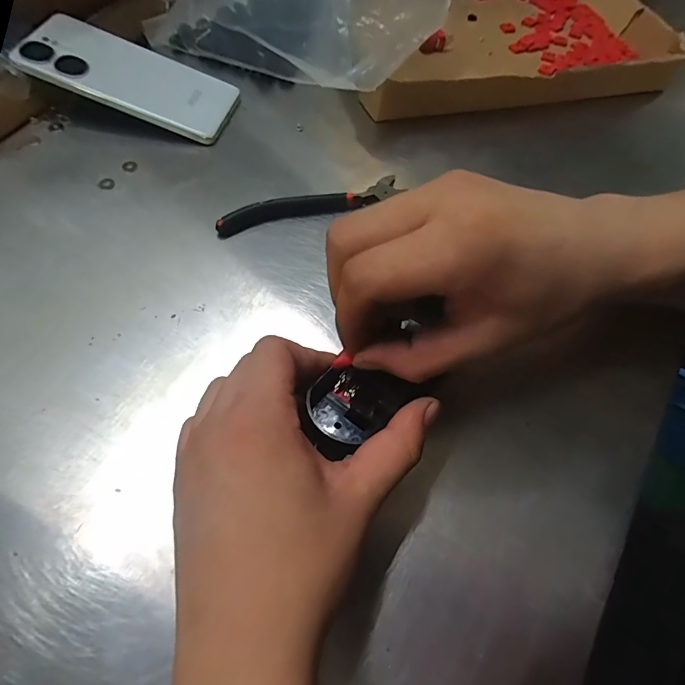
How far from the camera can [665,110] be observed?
411mm

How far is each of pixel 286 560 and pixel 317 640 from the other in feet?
0.092

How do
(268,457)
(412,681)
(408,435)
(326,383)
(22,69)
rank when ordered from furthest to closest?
(22,69)
(412,681)
(326,383)
(408,435)
(268,457)

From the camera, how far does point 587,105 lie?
0.405 m

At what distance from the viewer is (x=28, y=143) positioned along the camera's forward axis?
1.078 feet

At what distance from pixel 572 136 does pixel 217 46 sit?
341 millimetres

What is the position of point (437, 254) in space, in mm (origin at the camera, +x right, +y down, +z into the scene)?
(34, -31, 147)

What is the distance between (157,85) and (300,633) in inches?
15.85

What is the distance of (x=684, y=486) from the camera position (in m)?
1.087

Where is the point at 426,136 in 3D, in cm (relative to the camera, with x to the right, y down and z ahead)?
(7.7, -18.9, 38.1)

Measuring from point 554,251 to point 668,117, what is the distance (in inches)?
15.33

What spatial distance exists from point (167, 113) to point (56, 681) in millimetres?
383

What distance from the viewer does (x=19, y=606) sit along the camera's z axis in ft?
0.729

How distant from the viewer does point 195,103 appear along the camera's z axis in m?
0.345

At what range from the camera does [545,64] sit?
42.1 cm

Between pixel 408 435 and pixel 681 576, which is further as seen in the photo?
pixel 681 576

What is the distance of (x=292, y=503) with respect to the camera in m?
0.144

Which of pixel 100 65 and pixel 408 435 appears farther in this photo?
pixel 100 65

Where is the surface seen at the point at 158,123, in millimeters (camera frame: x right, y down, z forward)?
(-150, -178, 336)

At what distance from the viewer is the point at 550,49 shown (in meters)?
0.438

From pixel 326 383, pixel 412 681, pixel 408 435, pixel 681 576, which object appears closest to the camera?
pixel 408 435

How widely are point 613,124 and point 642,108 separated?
38 mm

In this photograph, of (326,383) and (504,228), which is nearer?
(504,228)
